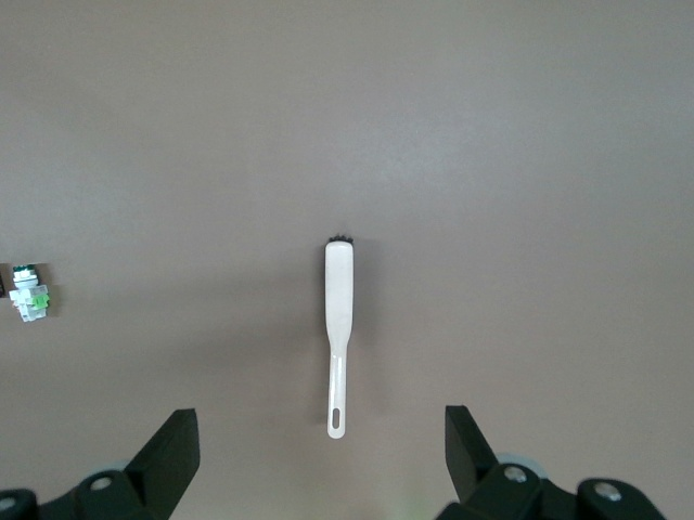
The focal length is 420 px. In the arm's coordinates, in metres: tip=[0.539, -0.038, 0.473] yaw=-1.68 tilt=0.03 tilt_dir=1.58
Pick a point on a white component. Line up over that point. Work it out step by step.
White component: pixel (338, 251)
Going straight down, the gripper lands at: (347, 267)
Error right in the image ~ -0.012 m
Error up in the image ~ 0.023 m
Image right, in the arm's axes = (cos(yaw), sin(yaw)) = (cos(-1.68), sin(-1.68)) = (-0.109, -0.994)
Image up, in the arm's axes = (-sin(yaw), cos(yaw)) = (0.994, -0.109)
Move = error right * image right + error up * image up = -0.012 * (-0.109, -0.994) + 0.023 * (0.994, -0.109) = (0.024, 0.009) m
Target = tip + move = (0.539, -0.038) + (0.024, 0.009) = (0.563, -0.029) m
Length of the move = sqrt(0.024**2 + 0.009**2) = 0.026 m
Already lined up (within 0.02 m)? 0.026 >= 0.02, so no
